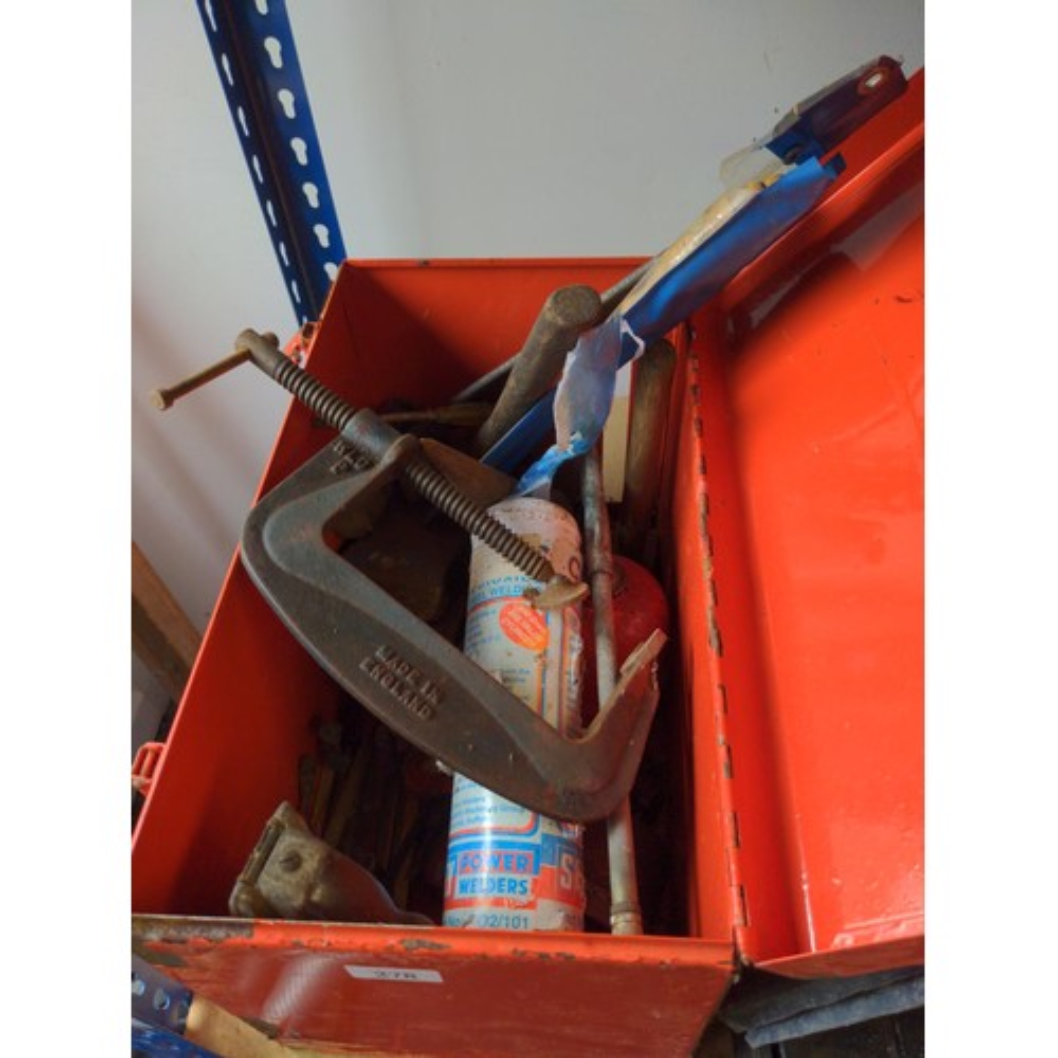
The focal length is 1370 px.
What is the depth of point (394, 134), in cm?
128.5
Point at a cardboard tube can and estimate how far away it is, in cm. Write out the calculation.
Pixel: (549, 684)
Edges: (511, 925), (532, 498)
Size in the image = √((532 - 511)² + (925 - 498)²) = 428 px
True size ≈ 28.7 cm
Distance from the camera = focal length · true size / size in the image = 1370 · 28.7 / 428 = 91.9 cm
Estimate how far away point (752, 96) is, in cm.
120.0
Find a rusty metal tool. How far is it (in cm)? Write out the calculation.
Pixel: (604, 676)
Edges: (591, 451), (629, 929)
Size in the image = √((629 - 591)² + (929 - 451)²) = 480 px
True size ≈ 33.7 cm
Distance from the camera = focal length · true size / size in the image = 1370 · 33.7 / 480 = 96.2 cm
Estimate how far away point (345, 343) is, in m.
1.151
